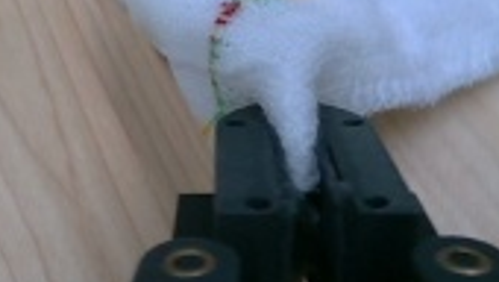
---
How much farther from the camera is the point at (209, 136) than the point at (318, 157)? about 1.5 in
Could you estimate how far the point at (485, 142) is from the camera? about 5.4 in
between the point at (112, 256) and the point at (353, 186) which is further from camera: the point at (112, 256)
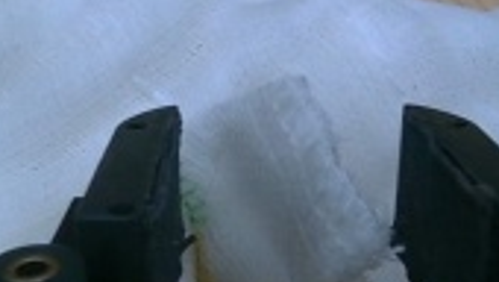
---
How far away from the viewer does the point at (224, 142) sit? about 4.3 in
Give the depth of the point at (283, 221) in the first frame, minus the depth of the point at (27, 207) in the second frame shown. -1.6 in
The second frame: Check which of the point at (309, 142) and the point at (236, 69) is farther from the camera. the point at (236, 69)
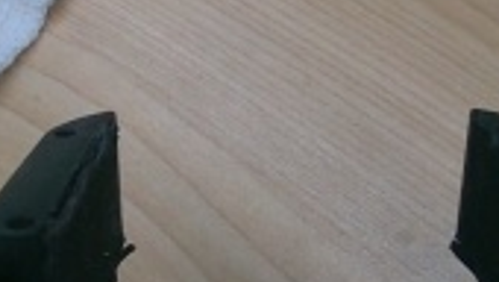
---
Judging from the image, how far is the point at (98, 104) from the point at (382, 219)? about 3.1 in
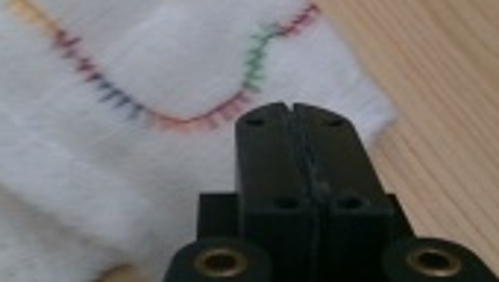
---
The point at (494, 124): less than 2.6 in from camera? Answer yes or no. no
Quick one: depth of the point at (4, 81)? about 4.8 in
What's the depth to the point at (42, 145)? about 4.8 in
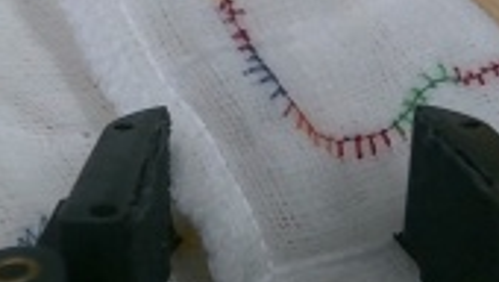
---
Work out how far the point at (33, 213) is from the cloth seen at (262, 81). about 1.6 in
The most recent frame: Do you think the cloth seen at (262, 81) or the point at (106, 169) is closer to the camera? the point at (106, 169)
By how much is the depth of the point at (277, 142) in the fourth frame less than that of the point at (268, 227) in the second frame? 1.1 in
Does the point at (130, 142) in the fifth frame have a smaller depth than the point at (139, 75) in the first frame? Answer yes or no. yes
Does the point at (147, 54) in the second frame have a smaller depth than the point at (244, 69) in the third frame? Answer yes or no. yes
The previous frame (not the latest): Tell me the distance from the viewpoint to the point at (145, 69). about 5.2 in
